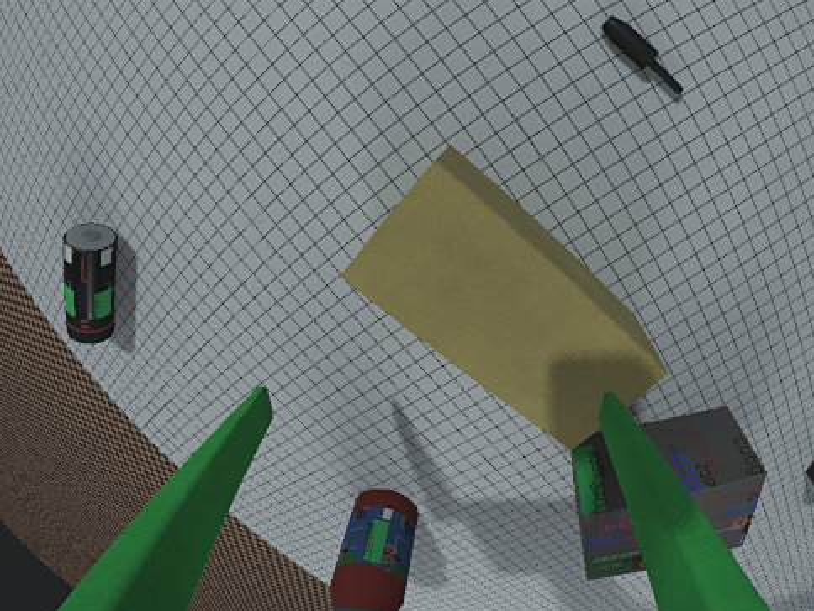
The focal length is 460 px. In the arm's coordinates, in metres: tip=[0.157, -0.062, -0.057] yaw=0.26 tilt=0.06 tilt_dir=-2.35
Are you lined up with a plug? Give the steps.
Plug: pixel (638, 49)
Going straight down, the gripper lands at: (442, 351)
Offset right in the picture ≈ 0.070 m
Offset up in the picture ≈ 0.109 m
Picture right, in the arm's axes = (cos(yaw), sin(yaw)) = (cos(0.26), sin(0.26)) = (0.966, 0.257)
Picture up, in the arm's axes = (-sin(yaw), cos(yaw)) = (-0.257, 0.966)
Move = offset right * picture right + offset up * picture up = 0.070 * (0.966, 0.257) + 0.109 * (-0.257, 0.966) = (0.040, 0.123) m
New position = tip + move = (0.157, -0.062) + (0.040, 0.123) = (0.197, 0.061) m
Distance to move = sqrt(0.040^2 + 0.123^2) = 0.129 m
Lined up (within 0.02 m)? 0.129 >= 0.02, so no
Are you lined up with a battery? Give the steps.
Battery: pixel (89, 281)
Going straight down, the gripper lands at: (442, 351)
Offset right in the picture ≈ -0.191 m
Offset up in the picture ≈ 0.016 m
Picture right, in the arm's axes = (cos(yaw), sin(yaw)) = (cos(0.26), sin(0.26)) = (0.966, 0.257)
Picture up, in the arm's axes = (-sin(yaw), cos(yaw)) = (-0.257, 0.966)
Move = offset right * picture right + offset up * picture up = -0.191 * (0.966, 0.257) + 0.016 * (-0.257, 0.966) = (-0.189, -0.034) m
New position = tip + move = (0.157, -0.062) + (-0.189, -0.034) = (-0.032, -0.096) m
Distance to move = sqrt((-0.189)^2 + (-0.034)^2) = 0.192 m
Lined up (within 0.02 m)? 0.192 >= 0.02, so no
